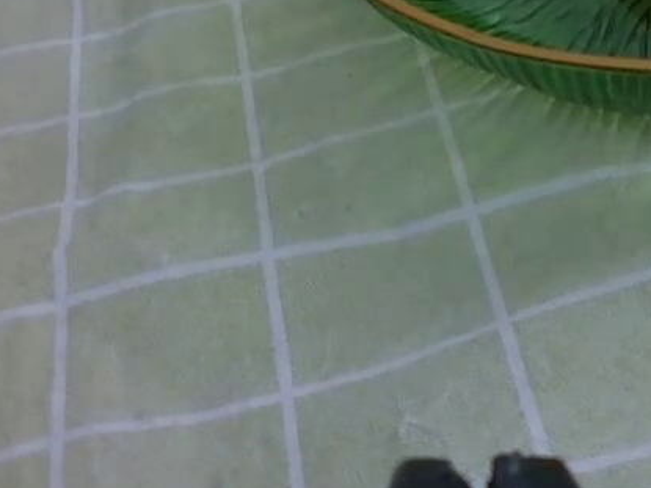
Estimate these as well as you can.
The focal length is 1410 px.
From the camera, how far is the surface at (x=283, y=146)?
Answer: 359 millimetres.
Give the depth of the surface at (x=232, y=229) relative to the camera.
Answer: 340 millimetres or so.
The surface at (x=447, y=170) and the surface at (x=457, y=411): which one is nearer to the camera?
Answer: The surface at (x=457, y=411) is nearer the lens.
Please report how much more distance separates the camera from the surface at (x=551, y=193) than from the surface at (x=600, y=415).
Answer: Looks like 49 millimetres.
The surface at (x=245, y=444) — depth?
Answer: The surface at (x=245, y=444) sits about 291 millimetres away.
I'd like to know the distance between the surface at (x=457, y=411) and the surface at (x=283, y=146).
Answer: Estimated: 103 millimetres.
Could you tell me how far apart the surface at (x=551, y=193) and the surface at (x=447, y=170) really are?
Answer: It's about 28 millimetres.
